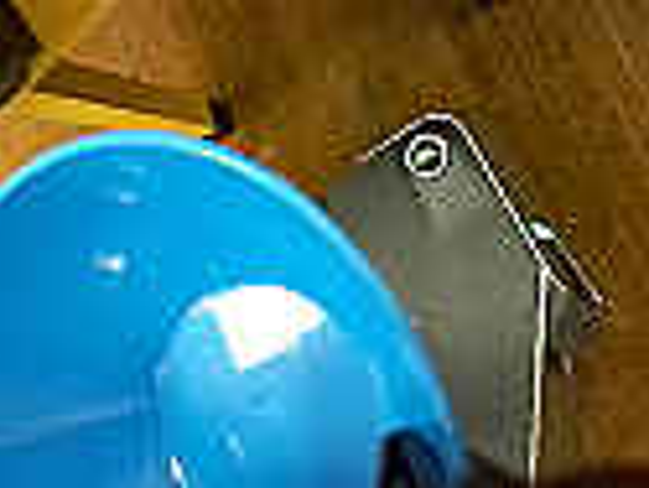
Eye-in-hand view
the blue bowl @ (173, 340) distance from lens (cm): 20.0
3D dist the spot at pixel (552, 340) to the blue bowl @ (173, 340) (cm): 46.7
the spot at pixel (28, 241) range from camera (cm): 16.0
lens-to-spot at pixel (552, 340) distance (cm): 52.7
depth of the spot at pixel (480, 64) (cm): 81.4
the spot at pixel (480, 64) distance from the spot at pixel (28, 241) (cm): 81.6
